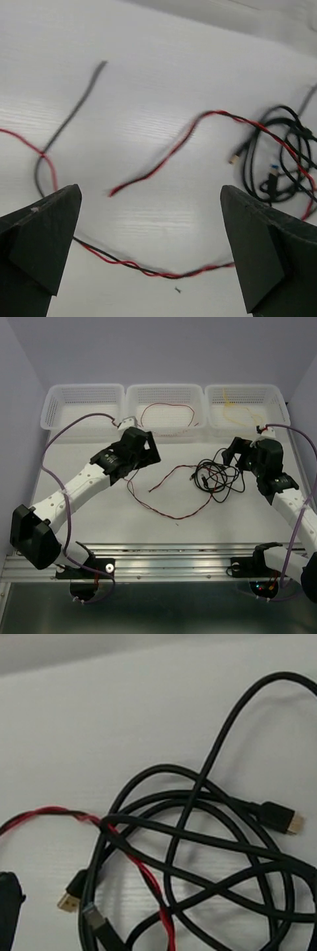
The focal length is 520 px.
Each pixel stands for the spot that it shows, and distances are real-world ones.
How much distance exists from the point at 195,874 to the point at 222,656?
15.2 centimetres

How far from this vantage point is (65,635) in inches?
16.15

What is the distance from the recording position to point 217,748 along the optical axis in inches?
12.44

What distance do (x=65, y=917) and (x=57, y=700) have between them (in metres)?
0.16

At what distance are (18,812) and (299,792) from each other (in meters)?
0.20

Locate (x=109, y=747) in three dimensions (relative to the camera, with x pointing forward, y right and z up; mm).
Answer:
(370, -34, 32)

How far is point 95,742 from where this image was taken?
0.38 meters

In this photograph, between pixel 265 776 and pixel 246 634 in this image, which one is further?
pixel 246 634

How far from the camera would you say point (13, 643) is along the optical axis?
0.43m

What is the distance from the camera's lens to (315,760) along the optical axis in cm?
31.2

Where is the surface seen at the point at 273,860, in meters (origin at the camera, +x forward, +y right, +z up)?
(0.292, 0.066, -0.039)

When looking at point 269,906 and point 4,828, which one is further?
point 4,828

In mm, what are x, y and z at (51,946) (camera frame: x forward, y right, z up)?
(350, -73, -105)

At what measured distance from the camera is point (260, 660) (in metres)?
0.34

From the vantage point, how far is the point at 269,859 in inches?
11.57

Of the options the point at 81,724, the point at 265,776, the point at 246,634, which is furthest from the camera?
the point at 81,724

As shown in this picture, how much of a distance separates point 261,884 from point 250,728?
10.1 centimetres

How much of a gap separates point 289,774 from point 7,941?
22.1cm

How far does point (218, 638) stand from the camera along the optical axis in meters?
0.36

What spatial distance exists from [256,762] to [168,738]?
0.07m

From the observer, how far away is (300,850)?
0.993 feet

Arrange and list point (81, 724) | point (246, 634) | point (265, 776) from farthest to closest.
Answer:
point (81, 724) > point (246, 634) > point (265, 776)

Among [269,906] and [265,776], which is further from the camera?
[265,776]
